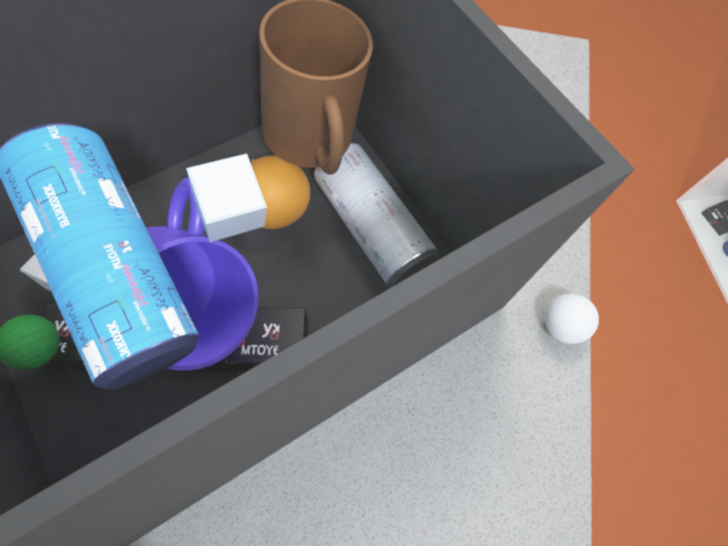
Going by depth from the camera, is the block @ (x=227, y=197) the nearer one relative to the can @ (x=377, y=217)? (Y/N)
Y.
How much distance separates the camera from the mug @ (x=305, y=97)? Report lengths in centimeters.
35.3 centimeters.
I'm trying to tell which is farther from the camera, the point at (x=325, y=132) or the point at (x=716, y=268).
The point at (x=716, y=268).
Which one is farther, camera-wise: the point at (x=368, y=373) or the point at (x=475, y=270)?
The point at (x=368, y=373).
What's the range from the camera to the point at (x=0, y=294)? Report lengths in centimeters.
43.3 centimeters.
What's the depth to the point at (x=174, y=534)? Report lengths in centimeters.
37.0 centimeters.
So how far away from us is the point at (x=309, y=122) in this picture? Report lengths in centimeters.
37.5 centimeters.
